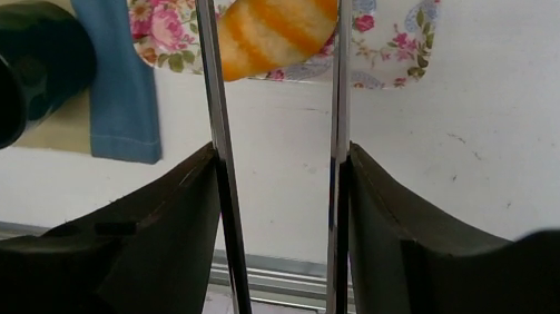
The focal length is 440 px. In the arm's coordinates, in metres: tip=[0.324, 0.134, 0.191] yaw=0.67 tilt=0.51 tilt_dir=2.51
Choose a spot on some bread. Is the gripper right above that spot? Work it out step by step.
Bread: pixel (281, 22)
Where the gripper would land: (327, 43)
Error right in the picture ≈ -0.027 m
Error up in the picture ≈ 0.015 m
Picture right, in the arm's axes = (cos(yaw), sin(yaw)) = (cos(0.67), sin(0.67)) = (0.784, 0.621)
Picture up, in the arm's axes = (-sin(yaw), cos(yaw)) = (-0.621, 0.784)
Move = error right * picture right + error up * picture up = -0.027 * (0.784, 0.621) + 0.015 * (-0.621, 0.784) = (-0.030, -0.005) m
Target = tip + move = (0.324, 0.134) + (-0.030, -0.005) = (0.294, 0.129) m
Length of the move = sqrt((-0.030)^2 + (-0.005)^2) = 0.030 m
Lined up (within 0.02 m)? 0.030 >= 0.02, so no
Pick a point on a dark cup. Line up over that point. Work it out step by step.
Dark cup: pixel (20, 58)
Where the gripper would land: (327, 43)
Error right in the picture ≈ -0.187 m
Error up in the picture ≈ -0.005 m
Picture right, in the arm's axes = (cos(yaw), sin(yaw)) = (cos(0.67), sin(0.67)) = (0.784, 0.621)
Picture up, in the arm's axes = (-sin(yaw), cos(yaw)) = (-0.621, 0.784)
Move = error right * picture right + error up * picture up = -0.187 * (0.784, 0.621) + (-0.005) * (-0.621, 0.784) = (-0.144, -0.120) m
Target = tip + move = (0.324, 0.134) + (-0.144, -0.120) = (0.180, 0.014) m
Length of the move = sqrt((-0.144)^2 + (-0.120)^2) = 0.187 m
Lined up already (within 0.02 m)? 0.187 >= 0.02, so no
